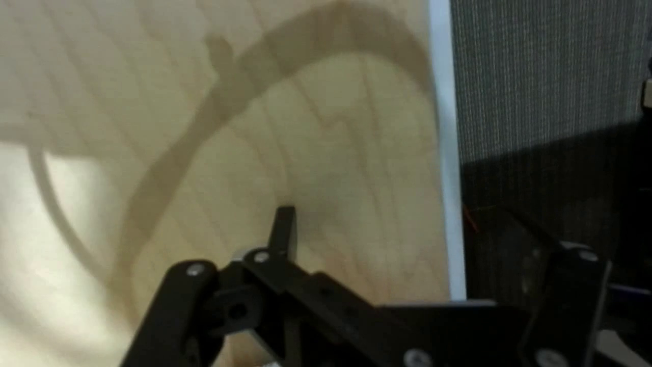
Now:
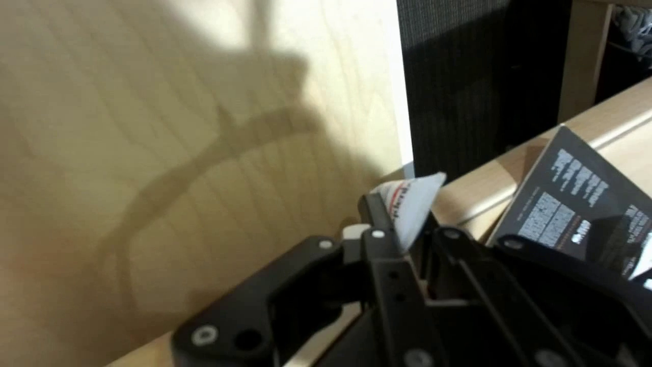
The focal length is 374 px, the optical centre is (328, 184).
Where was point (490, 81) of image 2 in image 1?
[609, 200]
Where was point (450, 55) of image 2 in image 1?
[560, 165]
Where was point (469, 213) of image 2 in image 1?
out of view
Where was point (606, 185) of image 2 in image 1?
out of view
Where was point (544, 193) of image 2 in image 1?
out of view
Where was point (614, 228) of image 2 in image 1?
out of view
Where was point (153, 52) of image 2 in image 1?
[162, 188]
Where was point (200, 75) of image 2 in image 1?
[210, 216]
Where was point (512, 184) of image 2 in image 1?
out of view
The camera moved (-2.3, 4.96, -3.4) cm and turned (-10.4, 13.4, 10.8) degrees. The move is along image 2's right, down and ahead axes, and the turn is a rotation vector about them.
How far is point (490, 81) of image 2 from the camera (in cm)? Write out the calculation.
Same point in image 1: (609, 200)
Lens distortion: small
Corrected for the turn = (609, 200) rotated by (10.4, -13.4, -10.8) degrees = (487, 94)
Shift in y = 94 − 81 = 13 px
Pixels from centre = 94 − 184 = -90 px
Depth = (focal length × move down − pixels from centre × move ahead) / shift = (374 × 4.96 − (-90) × (-3.4)) / 13 = (1855.04 − 306) / 13 = 1549.04 / 13 = 119.2 cm
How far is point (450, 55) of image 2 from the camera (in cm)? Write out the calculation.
Same point in image 1: (560, 165)
Lens distortion: small
Corrected for the turn = (560, 165) rotated by (10.4, -13.4, -10.8) degrees = (445, 69)
Shift in y = 69 − 55 = 14 px
Pixels from centre = 69 − 184 = -115 px
Depth = (focal length × move down − pixels from centre × move ahead) / shift = (374 × 4.96 − (-115) × (-3.4)) / 14 = (1855.04 − 391) / 14 = 1464.04 / 14 = 104.6 cm
